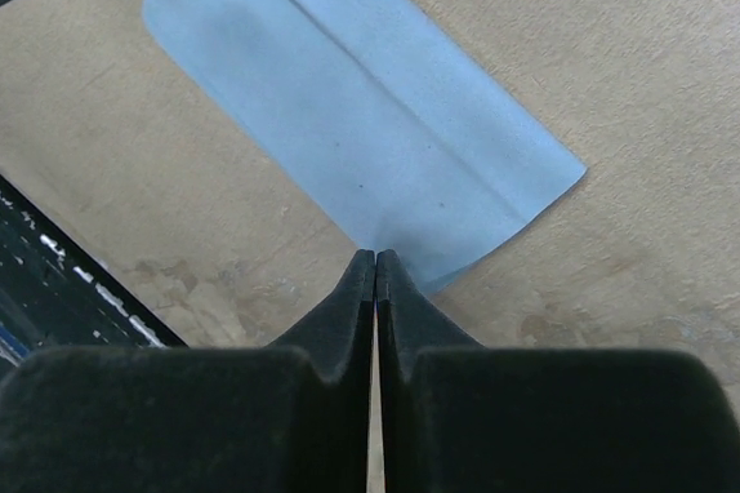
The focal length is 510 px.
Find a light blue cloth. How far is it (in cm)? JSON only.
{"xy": [429, 167], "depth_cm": 14.9}
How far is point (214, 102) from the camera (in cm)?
16.8
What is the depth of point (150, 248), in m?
0.20
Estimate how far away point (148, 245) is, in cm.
19.4
